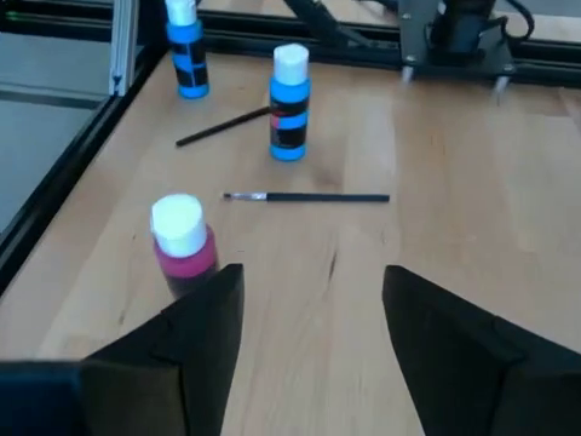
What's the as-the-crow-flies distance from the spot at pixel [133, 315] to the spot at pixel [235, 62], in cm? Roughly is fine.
33 cm
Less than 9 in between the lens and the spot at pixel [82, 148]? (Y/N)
N
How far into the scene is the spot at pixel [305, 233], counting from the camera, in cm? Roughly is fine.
32 cm
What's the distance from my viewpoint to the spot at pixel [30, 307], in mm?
269 mm
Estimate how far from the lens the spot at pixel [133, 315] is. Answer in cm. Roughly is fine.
27 cm
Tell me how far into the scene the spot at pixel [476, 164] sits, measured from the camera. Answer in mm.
373 mm
